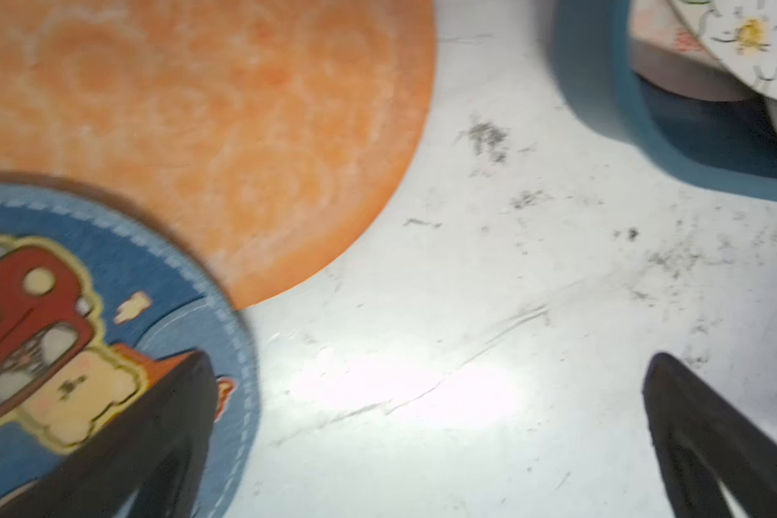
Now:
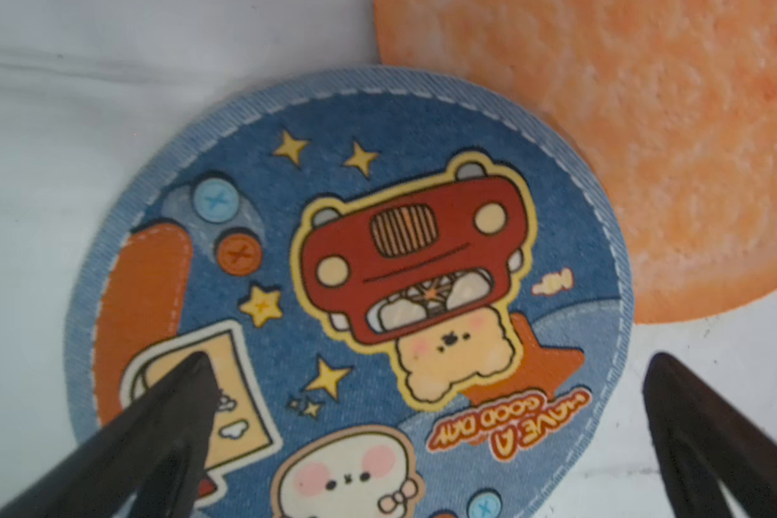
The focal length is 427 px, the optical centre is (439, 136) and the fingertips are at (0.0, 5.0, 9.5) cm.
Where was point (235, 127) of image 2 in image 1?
out of view
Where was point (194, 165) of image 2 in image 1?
out of view
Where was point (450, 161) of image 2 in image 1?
out of view
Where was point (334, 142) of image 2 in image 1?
out of view
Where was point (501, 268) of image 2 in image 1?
[75, 315]
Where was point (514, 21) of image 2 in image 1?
out of view
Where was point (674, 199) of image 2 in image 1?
[227, 196]
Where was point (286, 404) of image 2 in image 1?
out of view
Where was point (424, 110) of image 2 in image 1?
out of view
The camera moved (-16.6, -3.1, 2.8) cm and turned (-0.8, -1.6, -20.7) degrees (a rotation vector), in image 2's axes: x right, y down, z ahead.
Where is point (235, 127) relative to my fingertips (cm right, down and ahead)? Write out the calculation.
Same point in image 1: out of view, so can't triangulate
Depth ≈ 11.7 cm
Right of the camera = (x - centre x) * depth / focal length = (235 - 439) * 11.7 / 427 = -5.6 cm
Down from the camera = (y - centre y) * depth / focal length = (127 - 136) * 11.7 / 427 = -0.2 cm
From the fingertips = (right, down, depth) - fingertips = (-5.6, -0.2, 11.7) - (0.0, 5.0, 9.5) = (-5.6, -5.2, 2.2) cm
Would closing now pinch that exact spot? no
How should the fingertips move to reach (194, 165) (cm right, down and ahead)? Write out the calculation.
Same point in image 1: out of view, so can't triangulate
Depth ≈ 11.8 cm
Right of the camera = (x - centre x) * depth / focal length = (194 - 439) * 11.8 / 427 = -6.8 cm
Down from the camera = (y - centre y) * depth / focal length = (165 - 136) * 11.8 / 427 = 0.8 cm
From the fingertips = (right, down, depth) - fingertips = (-6.8, 0.8, 11.8) - (0.0, 5.0, 9.5) = (-6.8, -4.2, 2.3) cm
Would closing now pinch that exact spot? no
